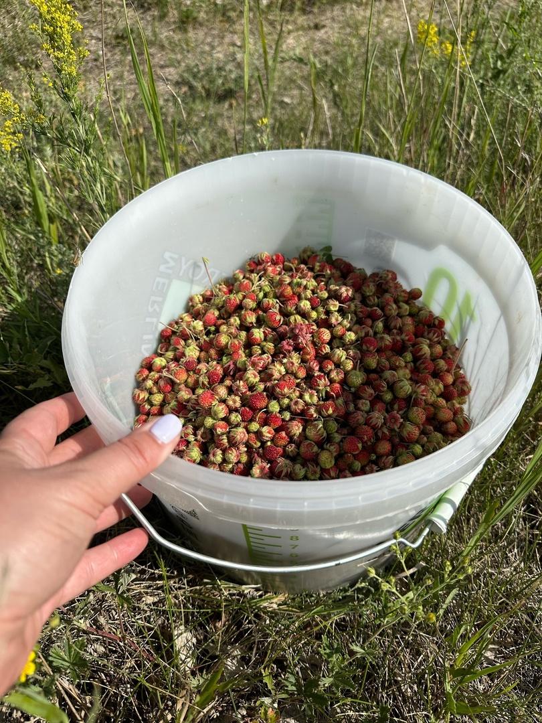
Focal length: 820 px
Input: The pile of berries length (cm)?
Output: 20.5 cm
